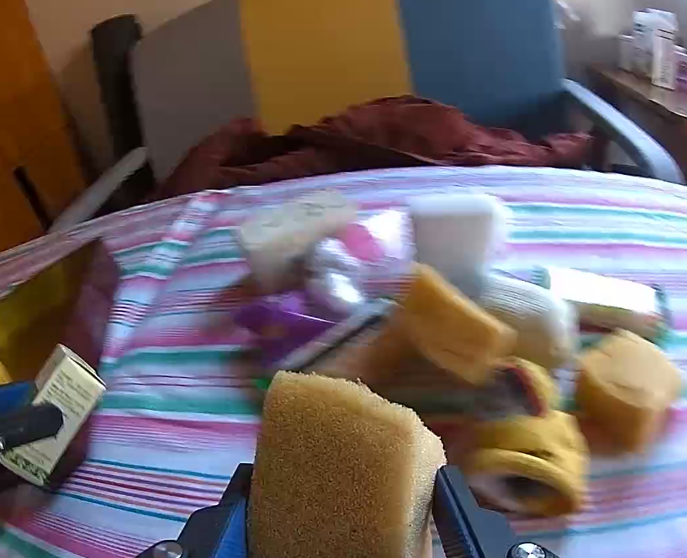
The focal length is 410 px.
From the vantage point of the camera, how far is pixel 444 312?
0.187 meters

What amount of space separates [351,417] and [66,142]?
169.5cm

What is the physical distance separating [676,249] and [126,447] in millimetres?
511

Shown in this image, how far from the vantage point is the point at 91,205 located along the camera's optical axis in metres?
0.864

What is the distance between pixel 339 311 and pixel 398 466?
20.4cm

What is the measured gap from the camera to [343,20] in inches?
33.05

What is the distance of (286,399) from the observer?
9.8cm

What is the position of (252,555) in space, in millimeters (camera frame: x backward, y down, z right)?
(-83, 67, -23)

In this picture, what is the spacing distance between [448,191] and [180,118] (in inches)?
35.27

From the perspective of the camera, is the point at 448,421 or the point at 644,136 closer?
the point at 448,421

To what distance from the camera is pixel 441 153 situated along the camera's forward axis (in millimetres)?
564

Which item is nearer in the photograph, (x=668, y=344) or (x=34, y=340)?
(x=668, y=344)

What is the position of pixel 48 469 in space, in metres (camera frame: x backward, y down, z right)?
(-0.168, 0.097, -0.170)

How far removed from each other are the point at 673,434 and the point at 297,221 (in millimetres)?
314

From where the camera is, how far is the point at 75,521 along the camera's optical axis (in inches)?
7.69

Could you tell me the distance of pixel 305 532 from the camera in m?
0.084

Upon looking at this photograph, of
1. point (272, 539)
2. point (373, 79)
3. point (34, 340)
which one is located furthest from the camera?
point (373, 79)

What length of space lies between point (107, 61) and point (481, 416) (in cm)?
141.1

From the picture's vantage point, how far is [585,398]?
19.2 cm

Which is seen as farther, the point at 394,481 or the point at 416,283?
the point at 416,283

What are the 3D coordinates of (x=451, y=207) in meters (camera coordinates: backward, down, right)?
(-0.227, -0.042, 0.061)

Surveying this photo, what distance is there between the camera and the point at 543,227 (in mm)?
357

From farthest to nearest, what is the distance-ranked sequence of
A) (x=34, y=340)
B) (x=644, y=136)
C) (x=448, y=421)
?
1. (x=644, y=136)
2. (x=34, y=340)
3. (x=448, y=421)
